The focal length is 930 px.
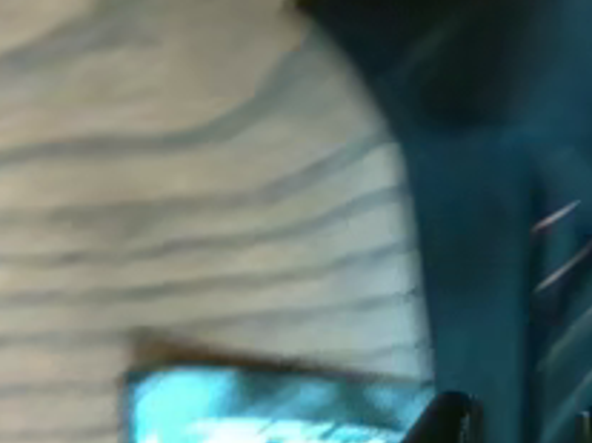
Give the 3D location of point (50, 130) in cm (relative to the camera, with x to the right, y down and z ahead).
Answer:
(-3.1, -1.2, 13.2)

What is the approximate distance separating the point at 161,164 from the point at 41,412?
49mm

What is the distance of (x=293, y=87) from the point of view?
12.0 cm

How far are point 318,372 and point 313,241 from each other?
0.022m

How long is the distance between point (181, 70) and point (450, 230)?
0.040 m

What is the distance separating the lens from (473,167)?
0.386ft

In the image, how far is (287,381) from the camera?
0.473 feet

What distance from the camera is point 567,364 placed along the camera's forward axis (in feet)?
0.421

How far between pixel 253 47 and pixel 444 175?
0.029 meters

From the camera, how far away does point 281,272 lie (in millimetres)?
135

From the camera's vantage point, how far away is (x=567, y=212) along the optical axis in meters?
0.118

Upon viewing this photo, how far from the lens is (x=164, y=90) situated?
0.125 m

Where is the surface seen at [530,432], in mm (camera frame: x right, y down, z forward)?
(33, 30, 133)

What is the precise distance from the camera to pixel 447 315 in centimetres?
12.9

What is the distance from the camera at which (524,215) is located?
11.9 cm

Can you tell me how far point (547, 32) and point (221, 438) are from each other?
8.2 cm

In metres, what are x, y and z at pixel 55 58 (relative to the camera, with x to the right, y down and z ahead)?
(-0.029, -0.021, 0.126)

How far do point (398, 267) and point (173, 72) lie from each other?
0.129 ft
